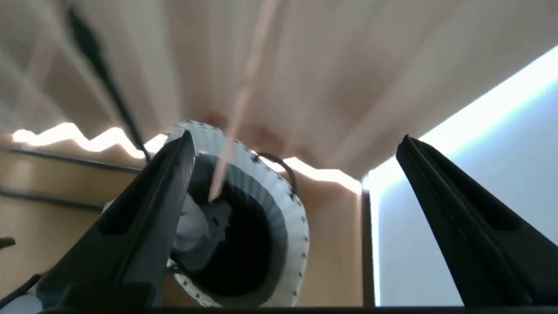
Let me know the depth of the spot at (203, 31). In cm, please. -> ~59.9 cm
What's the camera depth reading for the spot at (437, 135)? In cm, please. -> ~84.5 cm
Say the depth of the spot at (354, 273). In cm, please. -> ~114.2 cm
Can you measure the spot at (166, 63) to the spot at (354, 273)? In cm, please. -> ~102.2 cm
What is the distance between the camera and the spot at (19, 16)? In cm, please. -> ~55.1 cm
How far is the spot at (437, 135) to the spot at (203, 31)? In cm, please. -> ~71.6 cm
